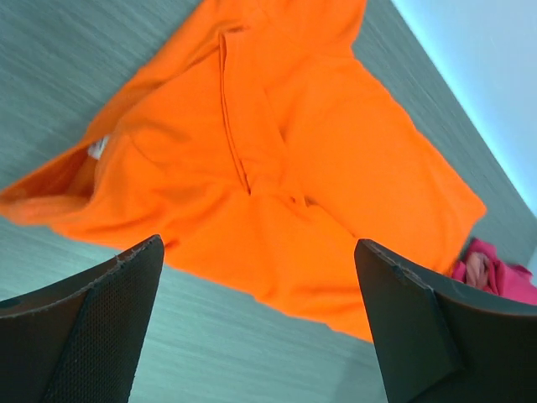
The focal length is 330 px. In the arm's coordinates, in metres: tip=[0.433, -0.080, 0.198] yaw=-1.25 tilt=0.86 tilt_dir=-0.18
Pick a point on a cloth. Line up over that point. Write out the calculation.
Cloth: at (258, 150)
Spot straight below the gripper: (168, 198)
Offset right in the picture ≈ 0.093 m
Offset up in the picture ≈ 0.044 m
Picture right, in the arm's axes = (cos(yaw), sin(yaw)) = (cos(-1.25), sin(-1.25)) = (0.315, -0.949)
Picture up, in the arm's axes = (-sin(yaw), cos(yaw)) = (0.949, 0.315)
Move = offset right × picture right + offset up × picture up = 0.093 × (0.315, -0.949) + 0.044 × (0.949, 0.315) = (0.071, -0.074) m
Target = tip + move = (0.433, -0.080) + (0.071, -0.074) = (0.504, -0.154) m
Distance to move = √(0.071² + (-0.074)²) = 0.103 m
Lined up to begin with (within 0.02 m)? 0.103 ≥ 0.02, so no
